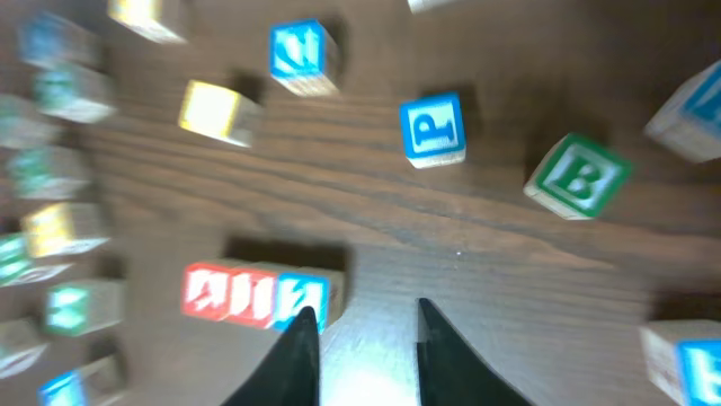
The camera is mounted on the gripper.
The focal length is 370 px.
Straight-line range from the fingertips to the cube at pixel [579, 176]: 5 inches.
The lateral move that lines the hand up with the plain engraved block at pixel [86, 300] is 7 inches to the left.
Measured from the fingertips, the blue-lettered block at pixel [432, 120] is 5 inches away.
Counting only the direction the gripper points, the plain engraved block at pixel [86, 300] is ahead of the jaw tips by 5 inches.
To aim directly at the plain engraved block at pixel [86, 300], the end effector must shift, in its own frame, down.
